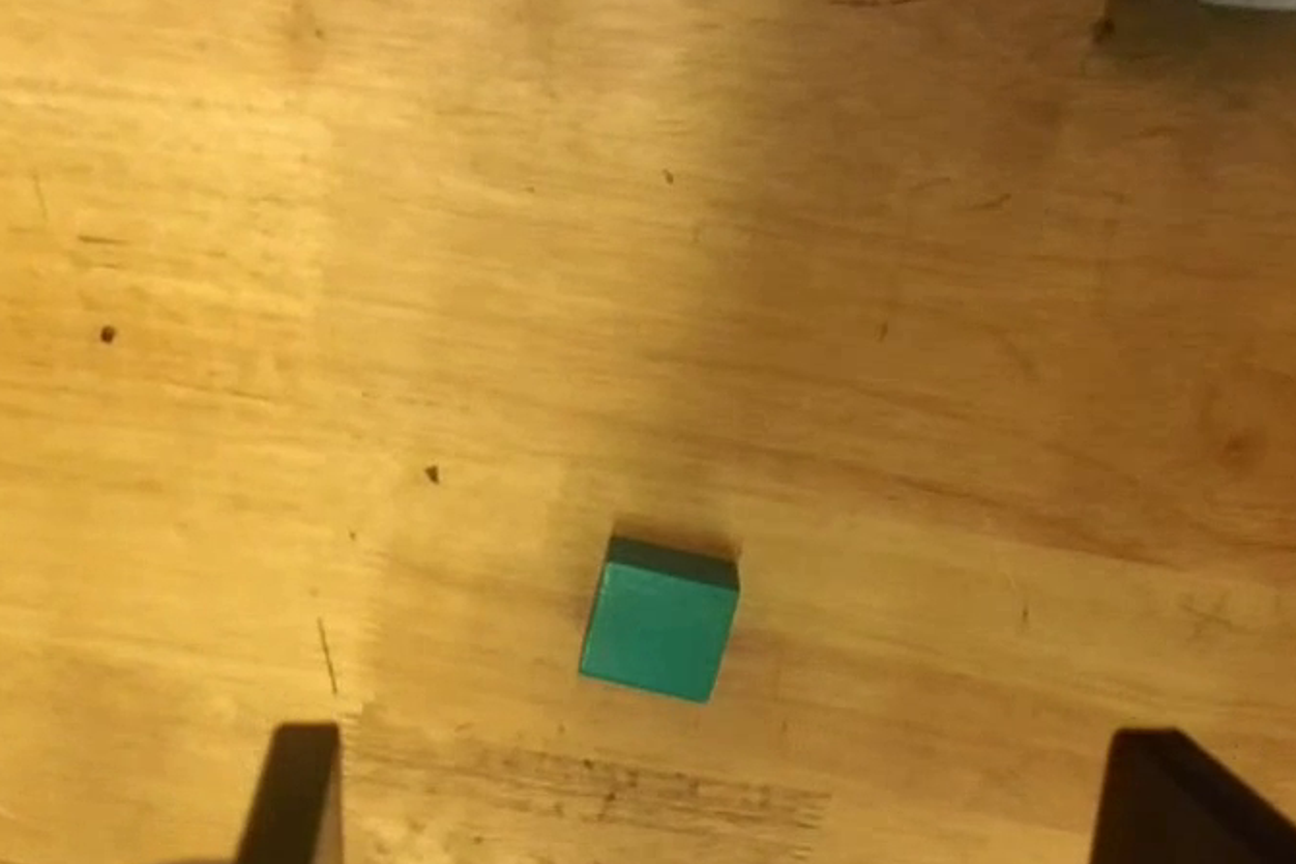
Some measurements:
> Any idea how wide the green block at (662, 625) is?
3.4 centimetres.
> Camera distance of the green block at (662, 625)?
35.4 centimetres.
